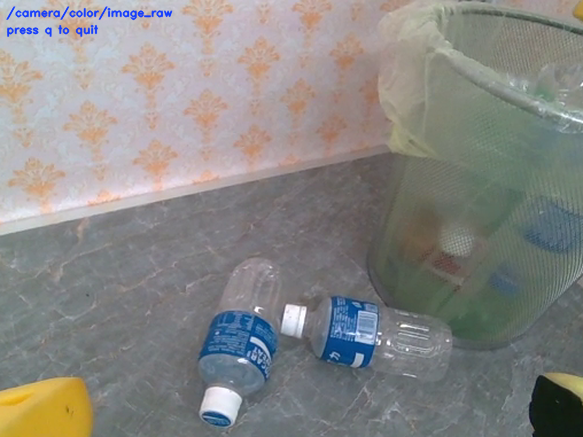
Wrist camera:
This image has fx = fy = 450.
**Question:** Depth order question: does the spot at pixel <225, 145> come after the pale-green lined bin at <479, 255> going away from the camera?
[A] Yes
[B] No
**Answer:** [A] Yes

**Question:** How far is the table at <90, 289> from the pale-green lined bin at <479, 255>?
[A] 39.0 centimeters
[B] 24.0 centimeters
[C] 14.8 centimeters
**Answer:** [A] 39.0 centimeters

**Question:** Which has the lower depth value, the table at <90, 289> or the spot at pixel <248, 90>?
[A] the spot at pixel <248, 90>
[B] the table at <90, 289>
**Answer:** [B] the table at <90, 289>

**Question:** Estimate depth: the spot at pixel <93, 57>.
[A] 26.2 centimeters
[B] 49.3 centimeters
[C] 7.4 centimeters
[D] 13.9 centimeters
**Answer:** [B] 49.3 centimeters

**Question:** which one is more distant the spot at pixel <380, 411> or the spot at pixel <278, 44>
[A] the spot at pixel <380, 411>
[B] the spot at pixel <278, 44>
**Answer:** [B] the spot at pixel <278, 44>

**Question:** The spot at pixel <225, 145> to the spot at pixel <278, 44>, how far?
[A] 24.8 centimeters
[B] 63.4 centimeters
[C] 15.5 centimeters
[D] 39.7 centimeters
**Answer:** [C] 15.5 centimeters

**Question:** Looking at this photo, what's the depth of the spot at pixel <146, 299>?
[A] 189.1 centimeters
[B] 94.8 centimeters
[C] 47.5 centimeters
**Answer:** [C] 47.5 centimeters

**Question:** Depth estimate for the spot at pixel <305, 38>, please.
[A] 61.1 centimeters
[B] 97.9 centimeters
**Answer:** [A] 61.1 centimeters

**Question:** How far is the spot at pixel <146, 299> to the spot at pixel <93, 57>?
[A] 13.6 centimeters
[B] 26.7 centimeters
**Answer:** [B] 26.7 centimeters

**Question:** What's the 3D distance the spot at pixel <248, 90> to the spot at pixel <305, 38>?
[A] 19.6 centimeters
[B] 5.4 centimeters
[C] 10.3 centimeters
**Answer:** [C] 10.3 centimeters

